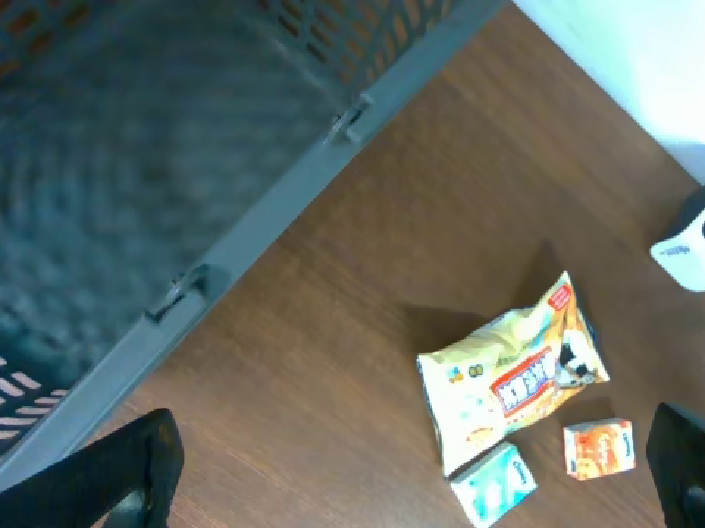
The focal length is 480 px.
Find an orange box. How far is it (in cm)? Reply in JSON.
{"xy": [598, 440], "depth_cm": 52.7}
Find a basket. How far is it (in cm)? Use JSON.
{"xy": [160, 119], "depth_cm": 42.4}
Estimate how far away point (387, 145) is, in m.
0.515
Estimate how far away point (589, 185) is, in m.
0.586
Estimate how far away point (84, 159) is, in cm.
40.2
